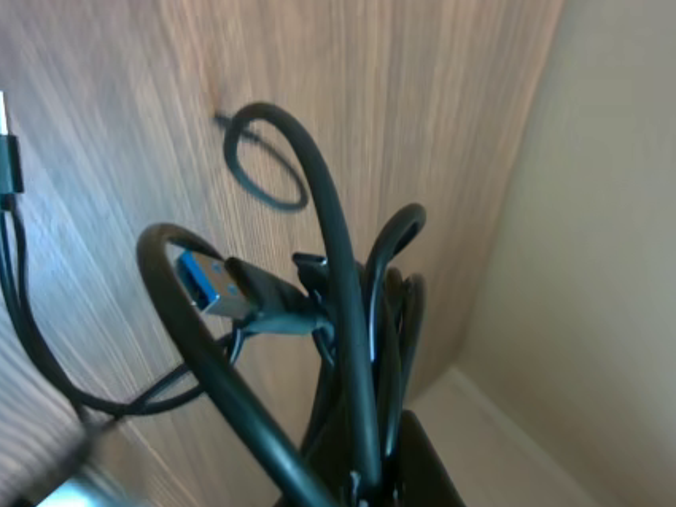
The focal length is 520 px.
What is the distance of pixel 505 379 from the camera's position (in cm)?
91.2

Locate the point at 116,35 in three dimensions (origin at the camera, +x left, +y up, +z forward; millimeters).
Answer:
(101, 101, 245)

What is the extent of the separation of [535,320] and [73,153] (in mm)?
681

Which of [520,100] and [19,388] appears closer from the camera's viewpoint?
[19,388]

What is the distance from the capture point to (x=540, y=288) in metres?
0.727

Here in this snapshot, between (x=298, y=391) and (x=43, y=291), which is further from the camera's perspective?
(x=298, y=391)

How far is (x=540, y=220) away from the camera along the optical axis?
661mm

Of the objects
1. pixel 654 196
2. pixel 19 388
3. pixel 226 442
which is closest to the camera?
pixel 19 388

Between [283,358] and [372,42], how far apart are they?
0.324 metres

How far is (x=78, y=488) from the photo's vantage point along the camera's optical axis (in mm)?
153

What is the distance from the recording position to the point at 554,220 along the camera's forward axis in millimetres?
642

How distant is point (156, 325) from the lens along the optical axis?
384 millimetres

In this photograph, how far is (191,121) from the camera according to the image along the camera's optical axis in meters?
0.298

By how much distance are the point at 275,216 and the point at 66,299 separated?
14.9 cm

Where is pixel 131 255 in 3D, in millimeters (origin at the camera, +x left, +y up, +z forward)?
(127, -1, 330)

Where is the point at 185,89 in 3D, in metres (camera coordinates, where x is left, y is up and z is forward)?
(0.081, 0.088, 0.284)

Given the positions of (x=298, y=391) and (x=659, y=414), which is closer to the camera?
(x=298, y=391)

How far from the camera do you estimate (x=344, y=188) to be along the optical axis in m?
0.430

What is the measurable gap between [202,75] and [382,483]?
0.856 ft

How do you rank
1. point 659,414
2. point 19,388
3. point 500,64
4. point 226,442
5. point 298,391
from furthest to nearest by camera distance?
point 659,414 → point 298,391 → point 226,442 → point 500,64 → point 19,388

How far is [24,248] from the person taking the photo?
0.922 feet

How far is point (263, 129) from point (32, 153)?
131mm

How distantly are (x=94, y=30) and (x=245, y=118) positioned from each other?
0.294 ft
